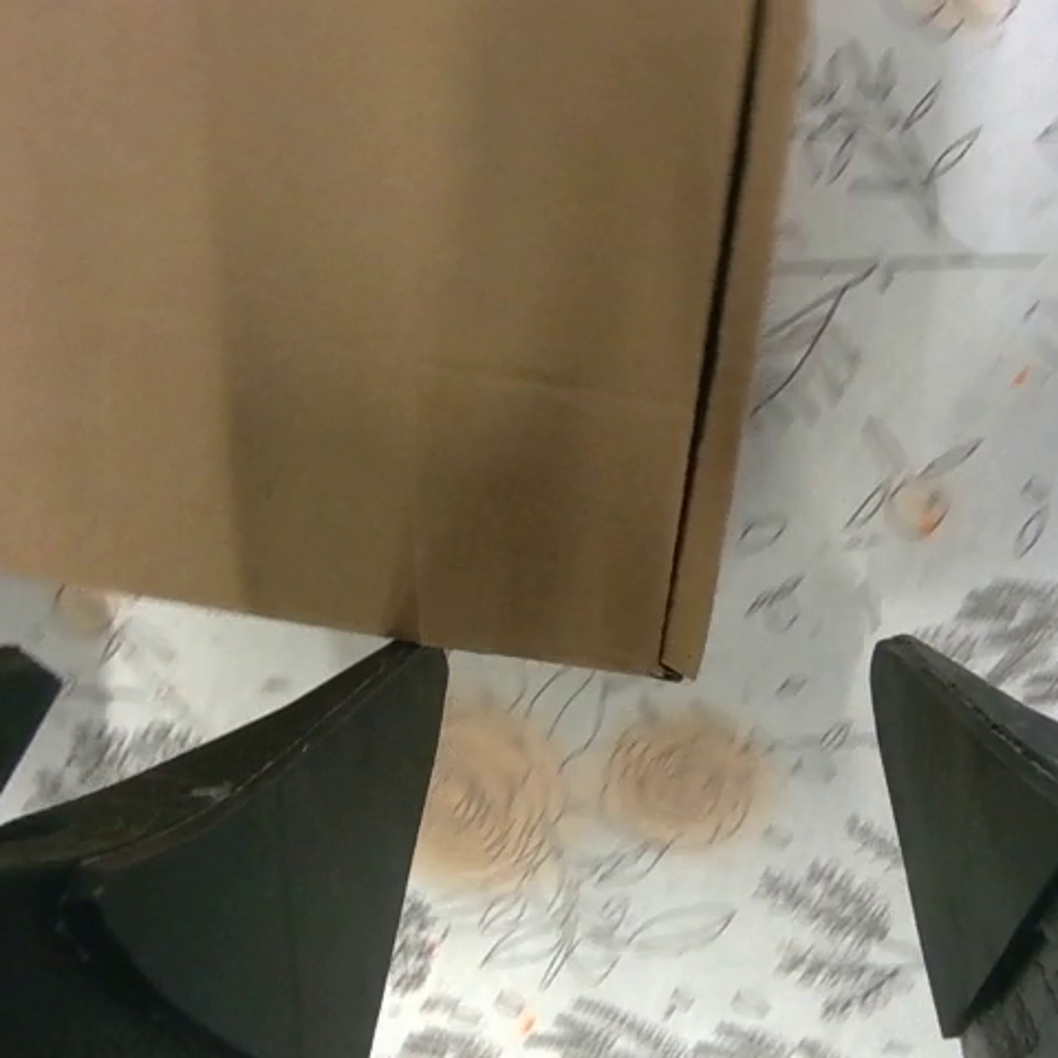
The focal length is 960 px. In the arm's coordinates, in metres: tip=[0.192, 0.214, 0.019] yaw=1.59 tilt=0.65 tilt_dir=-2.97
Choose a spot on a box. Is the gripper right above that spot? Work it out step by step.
Box: pixel (241, 298)
Where the gripper would land: (656, 656)
Offset right in the image ≈ -0.052 m
Offset up in the image ≈ 0.055 m
Image right, in the arm's axes = (cos(yaw), sin(yaw)) = (cos(1.59), sin(1.59)) = (-0.019, 1.000)
Image up, in the arm's axes = (-sin(yaw), cos(yaw)) = (-1.000, -0.019)
Move = offset right * image right + offset up * image up = -0.052 * (-0.019, 1.000) + 0.055 * (-1.000, -0.019) = (-0.054, -0.053) m
Goal = tip + move = (0.192, 0.214) + (-0.054, -0.053) = (0.138, 0.161) m
Length of the move = sqrt((-0.054)^2 + (-0.053)^2) = 0.076 m
Lined up (within 0.02 m)? 0.076 >= 0.02, so no
